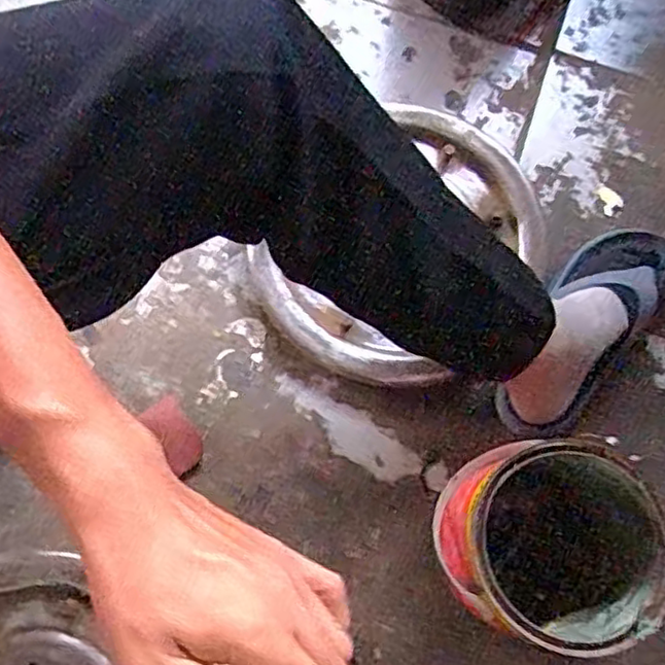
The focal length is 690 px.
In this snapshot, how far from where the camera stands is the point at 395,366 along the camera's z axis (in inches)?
25.83

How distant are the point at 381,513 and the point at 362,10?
22.66 inches

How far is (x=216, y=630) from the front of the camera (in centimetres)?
25.2

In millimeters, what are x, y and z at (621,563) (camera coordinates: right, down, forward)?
(244, 195, 577)

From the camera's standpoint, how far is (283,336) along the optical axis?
68.9 cm

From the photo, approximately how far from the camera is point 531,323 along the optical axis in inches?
21.79

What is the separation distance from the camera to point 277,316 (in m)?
0.676

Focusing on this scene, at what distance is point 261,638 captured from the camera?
254 mm

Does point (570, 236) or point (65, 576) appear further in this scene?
point (570, 236)

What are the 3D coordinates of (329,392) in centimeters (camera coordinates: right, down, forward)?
(-0.3, 6.0, 68.6)

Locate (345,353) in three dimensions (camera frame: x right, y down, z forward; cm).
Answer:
(1.2, 2.1, 66.6)

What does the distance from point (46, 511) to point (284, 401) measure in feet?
0.803

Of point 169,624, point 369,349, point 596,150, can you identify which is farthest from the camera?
point 596,150

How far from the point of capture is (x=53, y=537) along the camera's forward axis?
639mm

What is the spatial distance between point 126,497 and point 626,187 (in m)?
0.663

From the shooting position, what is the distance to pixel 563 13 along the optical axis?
813 mm

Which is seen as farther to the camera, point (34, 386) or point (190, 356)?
point (190, 356)

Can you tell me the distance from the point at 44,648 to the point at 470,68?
0.734 meters

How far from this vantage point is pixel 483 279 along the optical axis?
50.6 cm

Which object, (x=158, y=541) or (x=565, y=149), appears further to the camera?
(x=565, y=149)

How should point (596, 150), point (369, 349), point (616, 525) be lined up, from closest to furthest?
1. point (616, 525)
2. point (369, 349)
3. point (596, 150)

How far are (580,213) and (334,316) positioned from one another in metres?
0.298

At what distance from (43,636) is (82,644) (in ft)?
0.114
